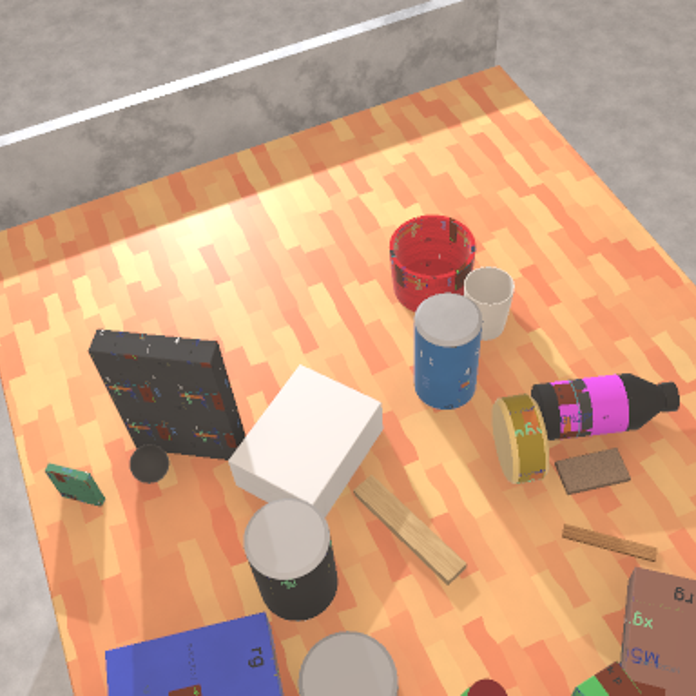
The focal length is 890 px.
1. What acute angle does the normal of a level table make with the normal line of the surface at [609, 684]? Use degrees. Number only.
0
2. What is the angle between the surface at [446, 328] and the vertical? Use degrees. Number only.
90
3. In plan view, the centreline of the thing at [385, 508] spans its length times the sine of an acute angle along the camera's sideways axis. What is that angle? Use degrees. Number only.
38
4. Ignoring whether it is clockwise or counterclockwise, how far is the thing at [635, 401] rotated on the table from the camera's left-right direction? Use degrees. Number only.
6
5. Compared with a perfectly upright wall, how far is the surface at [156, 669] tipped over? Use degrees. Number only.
90
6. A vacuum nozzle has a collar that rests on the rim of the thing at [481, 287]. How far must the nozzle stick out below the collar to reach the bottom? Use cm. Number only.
6.4
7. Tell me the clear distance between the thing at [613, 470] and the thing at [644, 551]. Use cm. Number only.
3.2
